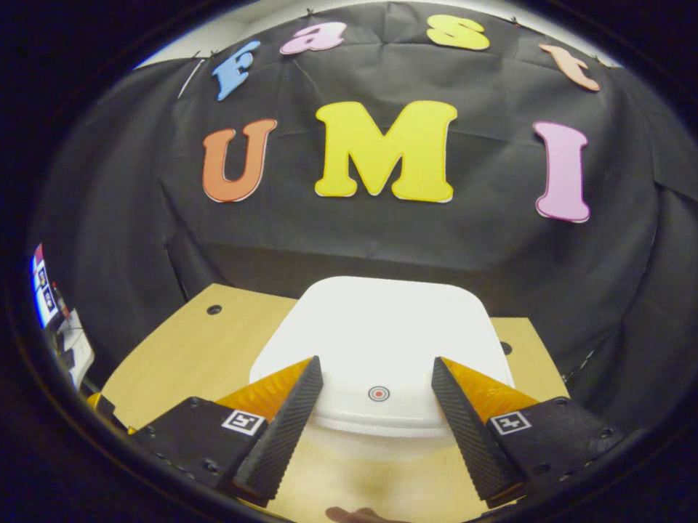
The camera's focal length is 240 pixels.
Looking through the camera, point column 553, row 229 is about 398mm away.
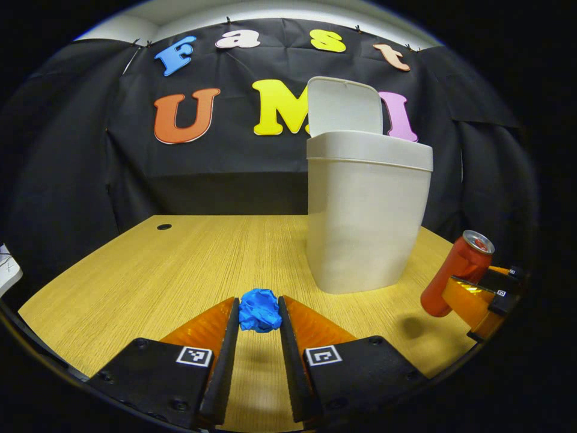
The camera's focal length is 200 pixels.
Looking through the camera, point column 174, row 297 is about 251mm away.
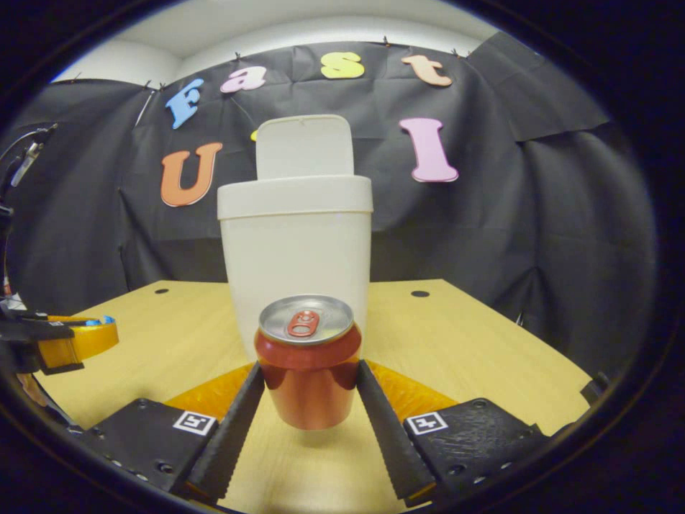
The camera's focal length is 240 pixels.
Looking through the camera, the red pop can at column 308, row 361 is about 100mm away.
